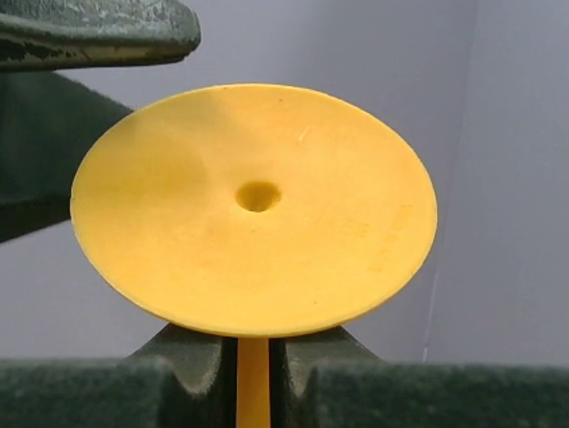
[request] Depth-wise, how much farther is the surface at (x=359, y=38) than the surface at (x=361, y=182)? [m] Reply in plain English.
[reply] Relative to the surface at (x=361, y=182), the surface at (x=359, y=38) is further back by 0.540 metres.
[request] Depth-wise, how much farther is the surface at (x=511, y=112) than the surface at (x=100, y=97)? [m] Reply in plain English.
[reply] Relative to the surface at (x=100, y=97), the surface at (x=511, y=112) is further back by 0.537 metres.
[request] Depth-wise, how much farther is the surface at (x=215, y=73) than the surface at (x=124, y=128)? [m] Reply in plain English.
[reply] Relative to the surface at (x=124, y=128), the surface at (x=215, y=73) is further back by 0.448 metres.
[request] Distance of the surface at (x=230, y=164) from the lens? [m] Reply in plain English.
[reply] Along the camera's viewing axis, the surface at (x=230, y=164) is 0.115 metres out.
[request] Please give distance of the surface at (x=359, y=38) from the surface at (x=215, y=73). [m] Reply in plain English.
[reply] The surface at (x=359, y=38) and the surface at (x=215, y=73) sit about 0.197 metres from each other.
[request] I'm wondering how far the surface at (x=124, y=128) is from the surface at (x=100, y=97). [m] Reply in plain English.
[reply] The vector from the surface at (x=100, y=97) to the surface at (x=124, y=128) has a length of 0.053 metres.
